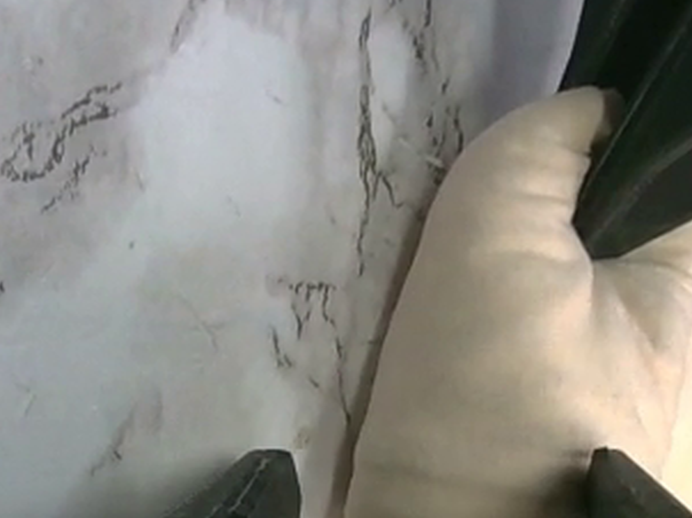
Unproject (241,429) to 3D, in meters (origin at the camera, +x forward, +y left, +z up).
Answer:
(0.154, 0.017, -0.029)

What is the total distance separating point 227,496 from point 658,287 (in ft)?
0.295

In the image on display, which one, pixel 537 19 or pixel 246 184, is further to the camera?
pixel 537 19

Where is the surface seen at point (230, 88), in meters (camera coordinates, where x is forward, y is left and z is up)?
(0.154, 0.018, 0.027)

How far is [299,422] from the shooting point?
0.526 ft

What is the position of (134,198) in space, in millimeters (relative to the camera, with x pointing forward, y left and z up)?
(144, 32, 9)

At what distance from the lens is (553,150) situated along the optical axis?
0.157 m

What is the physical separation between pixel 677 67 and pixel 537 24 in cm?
6.6

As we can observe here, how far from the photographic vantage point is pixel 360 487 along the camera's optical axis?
0.155 metres

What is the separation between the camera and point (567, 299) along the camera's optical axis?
150 mm

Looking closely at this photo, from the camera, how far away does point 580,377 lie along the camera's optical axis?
14.7 centimetres

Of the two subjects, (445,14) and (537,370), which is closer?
(537,370)

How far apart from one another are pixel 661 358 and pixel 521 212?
3.8cm

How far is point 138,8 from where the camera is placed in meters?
0.146

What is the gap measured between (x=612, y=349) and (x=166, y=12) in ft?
0.299

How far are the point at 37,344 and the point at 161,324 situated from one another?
0.74 inches

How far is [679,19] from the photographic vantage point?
152mm

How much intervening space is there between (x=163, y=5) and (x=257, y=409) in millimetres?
66

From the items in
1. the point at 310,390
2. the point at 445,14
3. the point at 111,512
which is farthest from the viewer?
the point at 445,14

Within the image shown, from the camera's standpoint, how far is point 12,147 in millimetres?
135

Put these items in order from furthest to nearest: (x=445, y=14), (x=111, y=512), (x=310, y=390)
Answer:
(x=445, y=14) → (x=310, y=390) → (x=111, y=512)

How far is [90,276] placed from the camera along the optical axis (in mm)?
140
